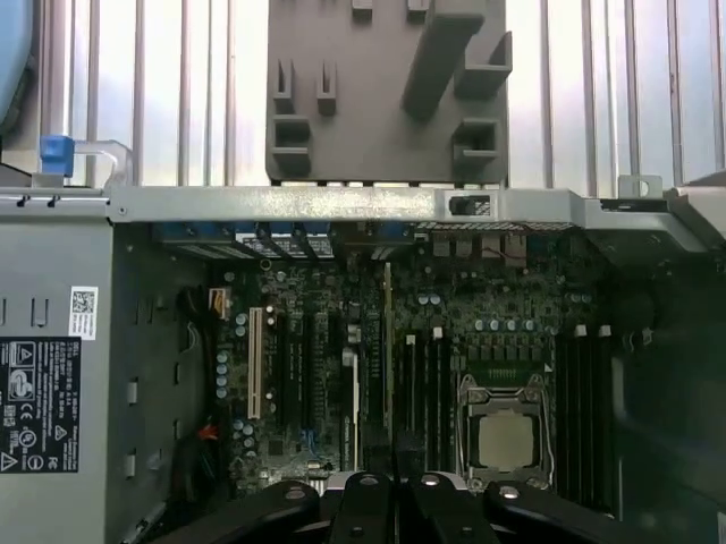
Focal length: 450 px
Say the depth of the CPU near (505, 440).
Depth: 353 millimeters.
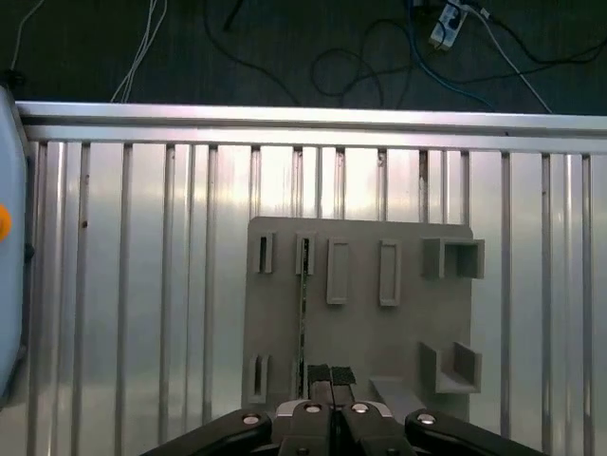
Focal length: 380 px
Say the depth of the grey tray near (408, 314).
Depth: 342 millimeters.
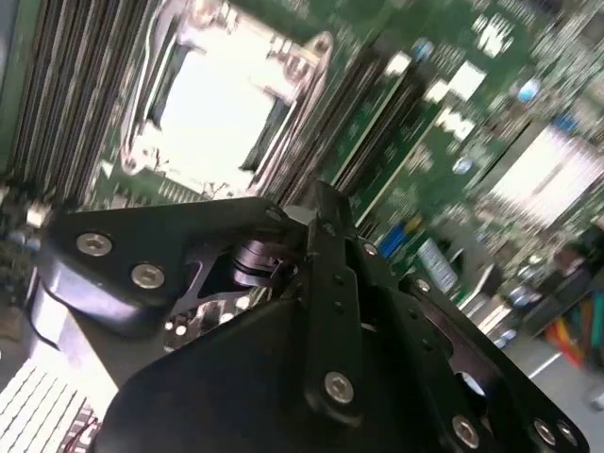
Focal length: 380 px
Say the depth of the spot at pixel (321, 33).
Depth: 162 millimeters.
